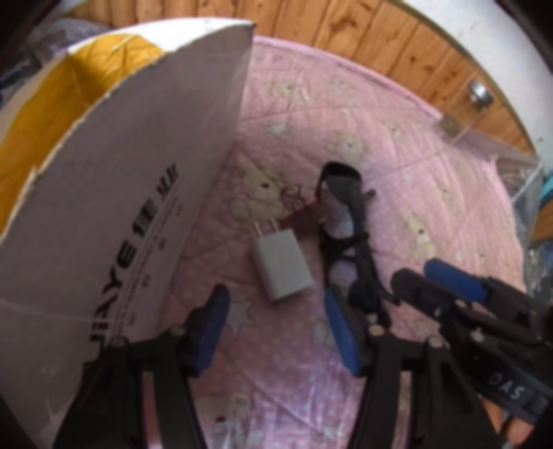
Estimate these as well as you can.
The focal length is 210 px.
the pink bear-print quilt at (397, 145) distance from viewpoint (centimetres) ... 26.7
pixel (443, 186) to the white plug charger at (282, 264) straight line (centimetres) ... 30.8
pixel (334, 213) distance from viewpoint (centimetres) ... 18.5
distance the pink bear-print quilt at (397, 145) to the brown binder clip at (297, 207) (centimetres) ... 21.8
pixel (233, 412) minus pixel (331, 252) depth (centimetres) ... -5.9
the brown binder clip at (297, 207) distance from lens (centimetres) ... 18.0
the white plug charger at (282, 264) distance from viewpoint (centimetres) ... 14.5
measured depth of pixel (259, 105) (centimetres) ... 22.8
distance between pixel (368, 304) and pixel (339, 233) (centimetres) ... 6.4
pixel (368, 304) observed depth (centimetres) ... 14.6
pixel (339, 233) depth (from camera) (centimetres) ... 17.6
